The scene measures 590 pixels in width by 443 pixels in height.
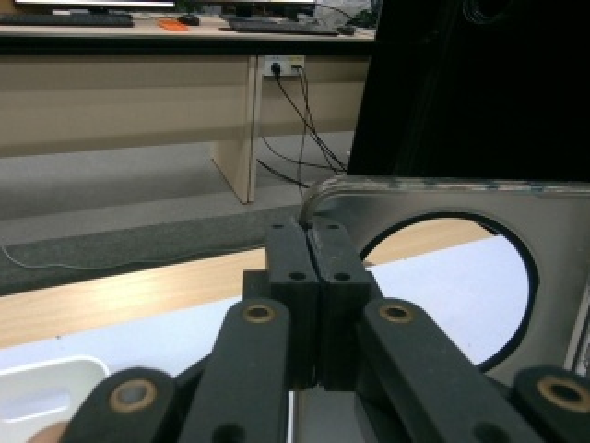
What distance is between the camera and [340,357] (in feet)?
0.266

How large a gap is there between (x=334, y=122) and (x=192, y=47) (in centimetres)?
91.8

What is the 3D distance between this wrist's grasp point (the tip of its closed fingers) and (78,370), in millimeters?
192

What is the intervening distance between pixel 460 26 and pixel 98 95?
4.006 feet

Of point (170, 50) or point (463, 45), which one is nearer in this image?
point (170, 50)

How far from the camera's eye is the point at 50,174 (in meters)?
1.970

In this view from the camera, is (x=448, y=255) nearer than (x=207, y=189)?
Yes

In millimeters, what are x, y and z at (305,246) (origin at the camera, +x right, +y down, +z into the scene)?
(2, 6, 96)

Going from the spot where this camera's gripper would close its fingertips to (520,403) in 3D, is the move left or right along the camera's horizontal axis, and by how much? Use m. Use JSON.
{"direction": "right", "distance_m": 0.029}

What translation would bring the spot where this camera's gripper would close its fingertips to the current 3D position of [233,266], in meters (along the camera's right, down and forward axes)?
(-0.081, 0.050, 0.390)

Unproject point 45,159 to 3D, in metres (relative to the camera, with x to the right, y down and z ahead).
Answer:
(-1.367, -0.338, 2.090)

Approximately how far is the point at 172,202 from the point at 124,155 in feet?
2.040

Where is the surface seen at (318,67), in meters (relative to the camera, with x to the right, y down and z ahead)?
(0.092, -0.626, 1.635)

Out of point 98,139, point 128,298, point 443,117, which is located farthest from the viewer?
point 98,139

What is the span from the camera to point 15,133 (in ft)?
4.440

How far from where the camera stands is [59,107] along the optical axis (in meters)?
1.367

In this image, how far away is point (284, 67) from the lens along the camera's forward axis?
1570 mm

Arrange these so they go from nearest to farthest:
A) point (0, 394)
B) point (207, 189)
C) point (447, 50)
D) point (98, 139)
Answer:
point (0, 394)
point (447, 50)
point (98, 139)
point (207, 189)

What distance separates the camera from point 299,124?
1.768m

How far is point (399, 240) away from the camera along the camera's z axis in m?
0.587

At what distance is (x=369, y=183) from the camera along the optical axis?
0.124 meters

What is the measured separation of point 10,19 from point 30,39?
57.3 cm

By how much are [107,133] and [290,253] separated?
5.262 ft

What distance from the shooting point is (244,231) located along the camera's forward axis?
5.564 ft

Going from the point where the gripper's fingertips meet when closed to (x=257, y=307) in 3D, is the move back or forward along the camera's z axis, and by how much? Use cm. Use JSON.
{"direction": "back", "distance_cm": 4.1}

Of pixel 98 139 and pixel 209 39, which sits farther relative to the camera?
pixel 98 139

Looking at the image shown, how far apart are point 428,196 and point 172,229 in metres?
1.631
